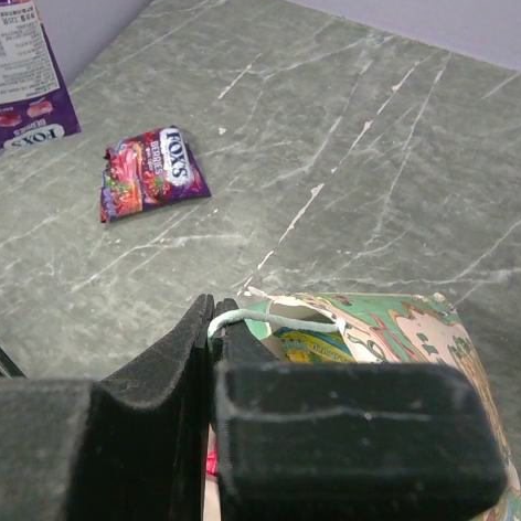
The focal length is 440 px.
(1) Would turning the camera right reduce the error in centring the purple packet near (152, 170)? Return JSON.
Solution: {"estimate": "no"}
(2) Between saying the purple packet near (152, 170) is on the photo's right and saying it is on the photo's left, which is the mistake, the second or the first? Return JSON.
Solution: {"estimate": "the first"}
